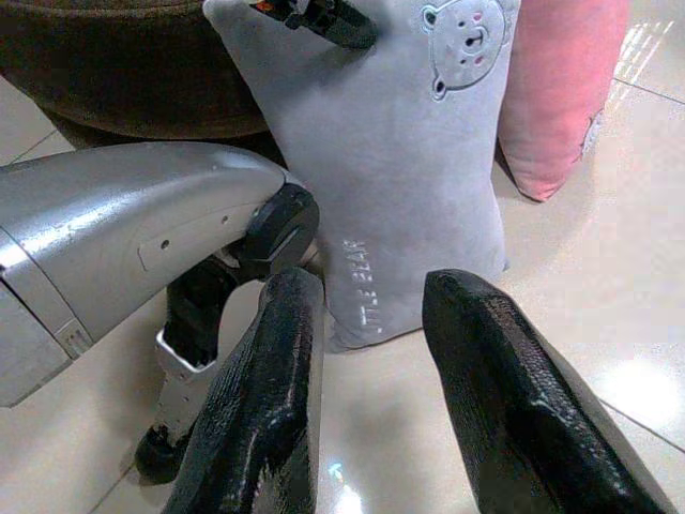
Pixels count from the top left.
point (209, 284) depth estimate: 36.9 cm
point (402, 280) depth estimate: 46.9 cm
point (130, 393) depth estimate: 56.4 cm
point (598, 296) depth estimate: 57.8 cm
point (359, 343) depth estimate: 53.3 cm
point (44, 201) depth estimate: 20.2 cm
